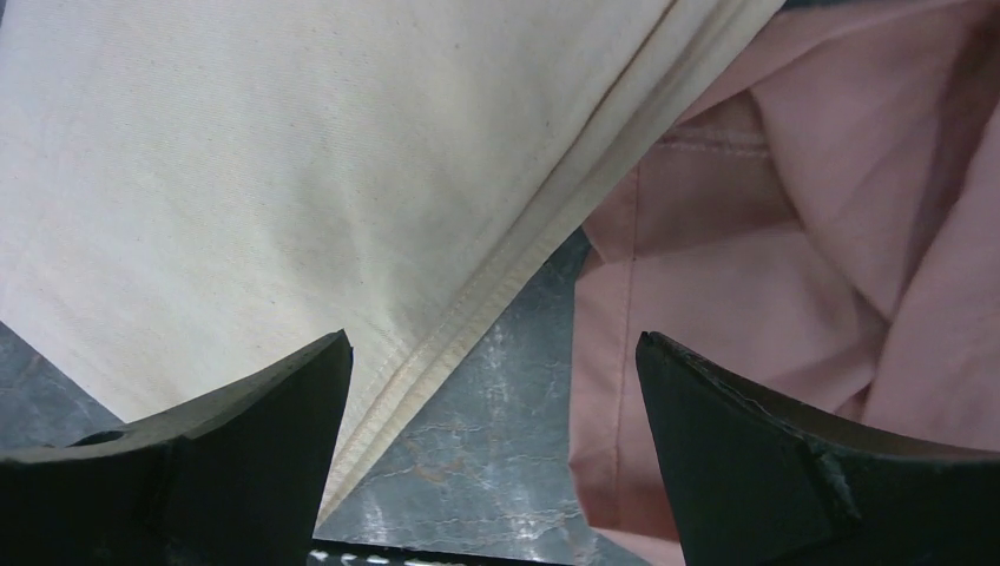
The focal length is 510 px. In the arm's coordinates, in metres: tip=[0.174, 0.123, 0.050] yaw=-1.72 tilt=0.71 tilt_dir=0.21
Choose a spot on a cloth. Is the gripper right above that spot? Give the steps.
Cloth: pixel (793, 232)
Where the gripper would land: (528, 303)
Gap right in the picture: about 0.082 m
Gap up in the picture: about 0.032 m
Picture right, in the arm's axes = (cos(yaw), sin(yaw)) = (cos(-1.72), sin(-1.72)) = (-0.149, -0.989)
Picture up, in the arm's axes = (-sin(yaw), cos(yaw)) = (0.989, -0.149)
Move = gap right * picture right + gap up * picture up = 0.082 * (-0.149, -0.989) + 0.032 * (0.989, -0.149) = (0.019, -0.086) m
New position = tip + move = (0.174, 0.123) + (0.019, -0.086) = (0.193, 0.037) m
Distance to move = sqrt(0.019^2 + (-0.086)^2) = 0.088 m
Lined up (within 0.02 m)? 0.088 >= 0.02, so no
